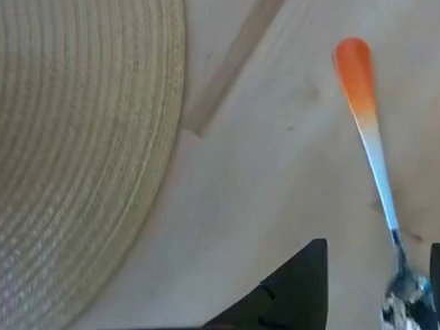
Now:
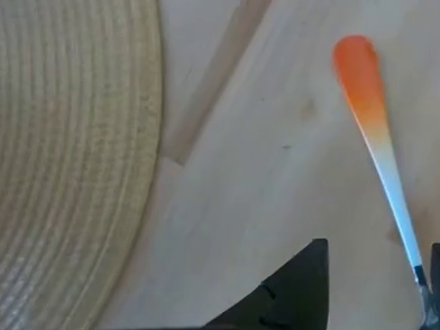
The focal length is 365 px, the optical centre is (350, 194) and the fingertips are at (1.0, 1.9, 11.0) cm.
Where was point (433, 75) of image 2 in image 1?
[416, 77]
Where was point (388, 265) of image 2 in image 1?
[370, 230]
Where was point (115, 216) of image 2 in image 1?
[138, 177]
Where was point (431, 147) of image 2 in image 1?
[410, 137]
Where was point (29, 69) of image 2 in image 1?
[61, 40]
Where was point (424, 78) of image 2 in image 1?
[409, 79]
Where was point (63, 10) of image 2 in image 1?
out of view
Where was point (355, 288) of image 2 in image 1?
[343, 246]
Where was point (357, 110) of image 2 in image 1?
[352, 103]
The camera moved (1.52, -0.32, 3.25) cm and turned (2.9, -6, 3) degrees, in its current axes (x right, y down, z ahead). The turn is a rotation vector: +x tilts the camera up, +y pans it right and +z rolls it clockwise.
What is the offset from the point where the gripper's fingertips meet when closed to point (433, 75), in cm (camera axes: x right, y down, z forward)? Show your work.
Same point in image 1: (416, 77)
Lens distortion: small
Without the rotation = (416, 77) rotated by (-2.9, 6, -3) degrees = (449, 90)
Shift in x = 449 - 433 = 16 px
Pixels from centre = 449 - 350 = 99 px
Depth = (focal length * move right - pixels from centre * move ahead) / shift = (365 * 1.52 - 99 * 3.25) / 16 = (554.8 - 321.75) / 16 = 233.05 / 16 = 14.6 cm
Right of the camera = (x - centre x) * depth / focal length = (433 - 350) * 14.6 / 365 = 3.3 cm
Down from the camera = (y - centre y) * depth / focal length = (75 - 194) * 14.6 / 365 = -4.8 cm
From the fingertips = (right, down, depth) - fingertips = (3.3, -4.8, 14.6) - (1.0, 1.9, 11.0) = (2.3, -6.7, 3.6) cm
Between the fingers? no
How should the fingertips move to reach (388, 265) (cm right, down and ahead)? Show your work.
Same point in image 1: (370, 230)
Lens distortion: small
Without the rotation = (370, 230) rotated by (-2.9, 6, -3) degrees = (411, 247)
Shift in x = 411 - 388 = 23 px
Pixels from centre = 411 - 350 = 61 px
Depth = (focal length * move right - pixels from centre * move ahead) / shift = (365 * 1.52 - 61 * 3.25) / 23 = (554.8 - 198.25) / 23 = 356.55 / 23 = 15.5 cm
Right of the camera = (x - centre x) * depth / focal length = (388 - 350) * 15.5 / 365 = 1.6 cm
Down from the camera = (y - centre y) * depth / focal length = (265 - 194) * 15.5 / 365 = 3.0 cm
From the fingertips = (right, down, depth) - fingertips = (1.6, 3.0, 15.5) - (1.0, 1.9, 11.0) = (0.6, 1.1, 4.5) cm
Between the fingers? no
